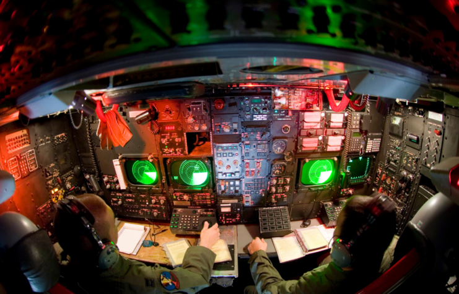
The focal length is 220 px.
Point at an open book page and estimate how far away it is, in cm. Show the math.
Position in the image: (287, 249)
Opposite edges: (272, 239), (301, 257)
Span in the image = sqrt((301 - 272)^2 + (257 - 239)^2) = 34 px
Actual span: about 16.3 cm
Depth = focal length * actual span / span in the image = 220 * 16.3 / 34 = 105.5 cm
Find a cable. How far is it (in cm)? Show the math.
Position in the image: (347, 140)
Opposite edges: (343, 172), (350, 109)
Span in the image = sqrt((350 - 343)^2 + (172 - 109)^2) = 63 px
Actual span: about 32.1 cm
Depth = focal length * actual span / span in the image = 220 * 32.1 / 63 = 112.1 cm
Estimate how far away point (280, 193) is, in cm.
114.1
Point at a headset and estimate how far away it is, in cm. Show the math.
Position in the image: (369, 220)
Opposite edges: (334, 263), (388, 197)
Span in the image = sqrt((388 - 334)^2 + (263 - 197)^2) = 85 px
Actual span: about 22.4 cm
Depth = focal length * actual span / span in the image = 220 * 22.4 / 85 = 58.0 cm
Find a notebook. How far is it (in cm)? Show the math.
Position in the image: (302, 242)
Opposite edges: (275, 250), (334, 231)
Span in the image = sqrt((334 - 275)^2 + (250 - 231)^2) = 62 px
Actual span: about 29.5 cm
Depth = focal length * actual span / span in the image = 220 * 29.5 / 62 = 104.7 cm
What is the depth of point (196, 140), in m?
1.20
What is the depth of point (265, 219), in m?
1.11
